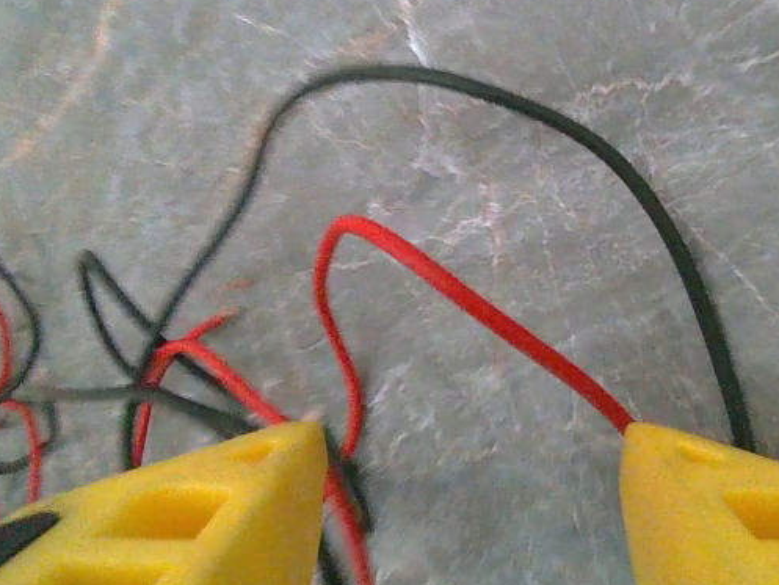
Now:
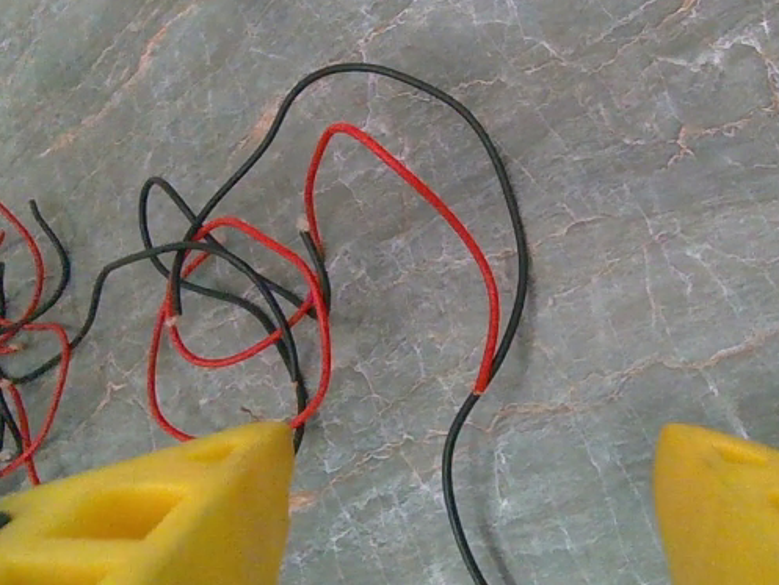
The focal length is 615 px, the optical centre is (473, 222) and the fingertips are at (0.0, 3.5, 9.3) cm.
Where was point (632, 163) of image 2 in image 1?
out of view
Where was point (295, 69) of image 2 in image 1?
[301, 51]
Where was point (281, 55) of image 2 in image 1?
[279, 27]
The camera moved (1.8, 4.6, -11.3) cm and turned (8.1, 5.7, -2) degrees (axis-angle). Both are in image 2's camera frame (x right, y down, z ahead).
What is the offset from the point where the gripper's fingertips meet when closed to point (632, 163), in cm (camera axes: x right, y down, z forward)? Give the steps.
Same point in image 1: out of view, so can't triangulate
Depth ≈ 20.7 cm
Right of the camera = (x - centre x) × depth / focal length = (632 - 473) × 20.7 / 615 = 5.4 cm
Down from the camera = (y - centre y) × depth / focal length = (163 - 222) × 20.7 / 615 = -2.0 cm
From the fingertips = (right, down, depth) - fingertips = (5.4, -2.0, 20.7) - (0.0, 3.5, 9.3) = (5.4, -5.5, 11.4) cm
Between the fingers? no
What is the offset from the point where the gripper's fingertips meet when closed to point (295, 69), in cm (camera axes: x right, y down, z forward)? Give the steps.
Same point in image 1: (301, 51)
Lens distortion: small
Corrected for the turn = (301, 51) rotated by (-8.1, -5.7, 2) degrees = (244, 131)
Parallax in y = 131 - 69 = 62 px
Pixels from centre = 131 - 222 = -91 px
Depth = (focal length × move down - pixels from centre × move ahead) / parallax = (615 × 4.6 - (-91) × (-11.3)) / 62 = (2829 - 1028.3) / 62 = 1800.7 / 62 = 29.0 cm
Right of the camera = (x - centre x) × depth / focal length = (295 - 473) × 29.0 / 615 = -8.4 cm
Down from the camera = (y - centre y) × depth / focal length = (69 - 222) × 29.0 / 615 = -7.2 cm
From the fingertips = (right, down, depth) - fingertips = (-8.4, -7.2, 29.0) - (0.0, 3.5, 9.3) = (-8.4, -10.7, 19.7) cm
Between the fingers? no
